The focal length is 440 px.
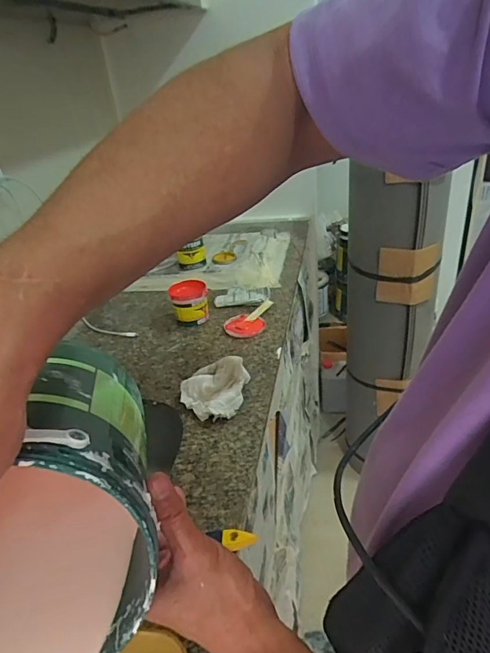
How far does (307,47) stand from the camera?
257mm

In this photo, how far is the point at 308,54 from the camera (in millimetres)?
258

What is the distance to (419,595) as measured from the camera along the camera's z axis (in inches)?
9.60

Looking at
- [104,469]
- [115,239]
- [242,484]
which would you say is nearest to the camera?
[115,239]

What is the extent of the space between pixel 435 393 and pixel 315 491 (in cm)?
143.8

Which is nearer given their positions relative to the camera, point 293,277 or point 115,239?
point 115,239

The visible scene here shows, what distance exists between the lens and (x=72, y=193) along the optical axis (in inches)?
8.46

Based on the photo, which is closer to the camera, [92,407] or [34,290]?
[34,290]

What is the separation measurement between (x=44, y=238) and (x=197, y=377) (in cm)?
51.2

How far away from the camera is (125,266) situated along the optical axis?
0.741 feet

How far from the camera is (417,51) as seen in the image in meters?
0.28

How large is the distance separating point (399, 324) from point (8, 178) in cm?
103.3

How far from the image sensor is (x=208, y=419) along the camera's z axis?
25.62 inches

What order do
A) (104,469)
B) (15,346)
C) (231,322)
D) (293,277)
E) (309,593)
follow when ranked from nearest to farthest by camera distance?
(15,346), (104,469), (231,322), (293,277), (309,593)

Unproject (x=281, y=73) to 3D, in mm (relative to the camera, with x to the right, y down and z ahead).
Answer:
(22, -153, 266)

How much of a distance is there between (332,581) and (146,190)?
1.39 metres

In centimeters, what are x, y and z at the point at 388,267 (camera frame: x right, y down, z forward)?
(38.7, -16.0, 119.0)

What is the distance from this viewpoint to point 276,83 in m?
0.27

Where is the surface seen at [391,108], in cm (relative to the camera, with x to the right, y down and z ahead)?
(9.9, -14.7, 29.7)

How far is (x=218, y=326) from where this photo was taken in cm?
91.1

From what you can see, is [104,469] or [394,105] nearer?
[104,469]

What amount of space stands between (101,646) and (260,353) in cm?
55.0

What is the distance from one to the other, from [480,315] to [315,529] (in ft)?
4.44
